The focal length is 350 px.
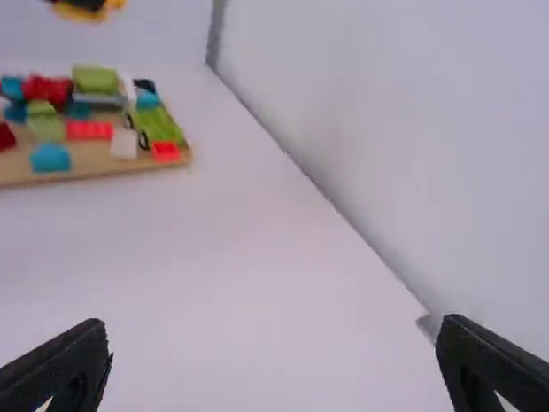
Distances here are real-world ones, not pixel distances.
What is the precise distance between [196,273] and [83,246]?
0.123 m

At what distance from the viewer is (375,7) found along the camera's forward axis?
0.449 metres

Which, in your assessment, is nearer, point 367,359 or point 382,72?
point 367,359

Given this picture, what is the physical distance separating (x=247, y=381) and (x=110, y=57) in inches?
27.39

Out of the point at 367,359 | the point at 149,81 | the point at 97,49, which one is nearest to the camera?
the point at 367,359

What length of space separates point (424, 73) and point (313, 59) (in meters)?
0.206

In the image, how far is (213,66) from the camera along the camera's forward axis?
851 millimetres

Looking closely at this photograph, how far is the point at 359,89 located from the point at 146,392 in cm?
44.2

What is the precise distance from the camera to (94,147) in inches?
19.27

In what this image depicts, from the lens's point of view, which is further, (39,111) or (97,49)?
(97,49)

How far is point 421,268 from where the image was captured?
1.478 ft

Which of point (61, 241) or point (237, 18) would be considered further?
point (237, 18)

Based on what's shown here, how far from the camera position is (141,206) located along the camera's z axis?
433 millimetres

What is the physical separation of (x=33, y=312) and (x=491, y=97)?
0.483 m

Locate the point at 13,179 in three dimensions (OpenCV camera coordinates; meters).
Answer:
(-0.307, -0.031, 0.403)

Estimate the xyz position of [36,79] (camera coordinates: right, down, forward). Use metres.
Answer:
(-0.361, -0.192, 0.520)

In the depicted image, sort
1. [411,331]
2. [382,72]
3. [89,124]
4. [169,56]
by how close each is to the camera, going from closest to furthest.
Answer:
1. [411,331]
2. [382,72]
3. [89,124]
4. [169,56]

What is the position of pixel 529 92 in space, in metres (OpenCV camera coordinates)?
(0.238, -0.106, 0.323)

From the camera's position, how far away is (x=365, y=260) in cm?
46.4

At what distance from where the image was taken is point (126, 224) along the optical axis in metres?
0.405

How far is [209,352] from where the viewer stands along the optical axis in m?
0.318

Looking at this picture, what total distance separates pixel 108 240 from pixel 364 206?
347 mm

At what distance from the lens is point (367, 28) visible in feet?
1.523
